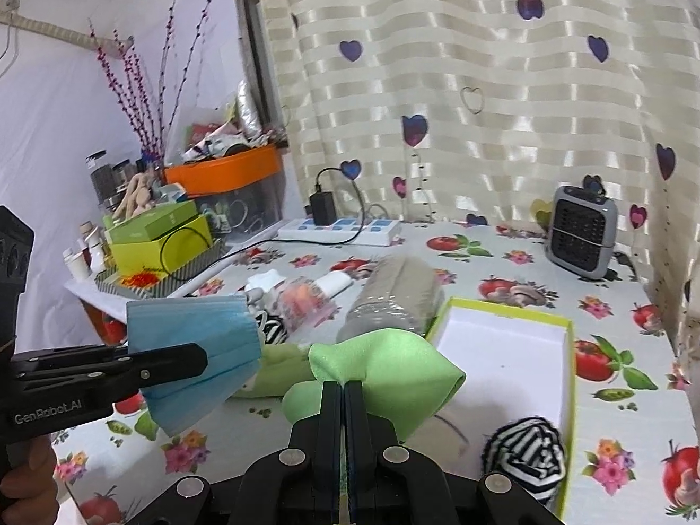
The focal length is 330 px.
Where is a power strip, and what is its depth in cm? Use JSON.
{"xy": [379, 234], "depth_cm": 58.8}
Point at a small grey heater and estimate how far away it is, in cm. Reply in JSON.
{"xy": [582, 226], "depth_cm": 37.7}
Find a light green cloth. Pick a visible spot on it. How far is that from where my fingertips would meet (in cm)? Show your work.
Where the fingertips would meet: pixel (340, 398), depth ≈ 12.9 cm
Light green cloth: pixel (405, 377), depth ≈ 12.8 cm
Forward = object depth − fingertip depth = 12.8 − 12.9 = -0.1 cm
Right of the fingertips ≈ 2.7 cm
Down from the fingertips ≈ -0.9 cm
Distance = √(forward² + right² + down²) = √((-0.1)² + 2.7² + (-0.9)²) = 2.8 cm
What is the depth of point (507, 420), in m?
0.248
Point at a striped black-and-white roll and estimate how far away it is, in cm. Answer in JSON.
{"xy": [526, 449], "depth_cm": 19.0}
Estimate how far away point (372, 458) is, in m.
0.078
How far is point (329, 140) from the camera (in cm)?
64.2
